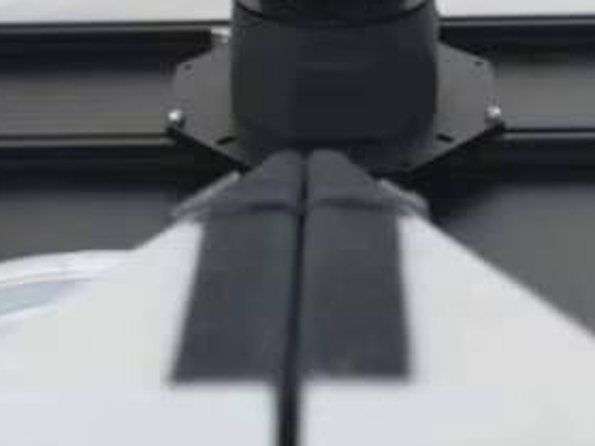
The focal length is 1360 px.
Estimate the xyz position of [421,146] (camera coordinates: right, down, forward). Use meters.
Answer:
(0.071, -0.044, 0.779)

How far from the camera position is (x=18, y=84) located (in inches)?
37.52

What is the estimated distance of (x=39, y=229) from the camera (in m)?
0.776

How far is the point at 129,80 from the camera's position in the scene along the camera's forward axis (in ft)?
3.138

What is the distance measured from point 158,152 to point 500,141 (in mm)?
206

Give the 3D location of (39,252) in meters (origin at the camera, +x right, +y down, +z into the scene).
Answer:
(-0.143, 0.017, 0.754)

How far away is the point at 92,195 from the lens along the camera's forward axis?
31.95 inches

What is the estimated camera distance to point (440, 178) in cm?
79.9

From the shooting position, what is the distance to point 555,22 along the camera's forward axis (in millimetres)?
983

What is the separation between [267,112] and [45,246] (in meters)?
0.146

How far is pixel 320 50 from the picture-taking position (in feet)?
2.433

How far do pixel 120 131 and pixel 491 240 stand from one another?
0.265 meters

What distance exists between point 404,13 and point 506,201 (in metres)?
0.130

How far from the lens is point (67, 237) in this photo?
76.8 centimetres

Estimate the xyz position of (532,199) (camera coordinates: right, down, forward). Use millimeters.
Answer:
(137, -14, 797)

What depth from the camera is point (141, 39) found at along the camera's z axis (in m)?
0.990
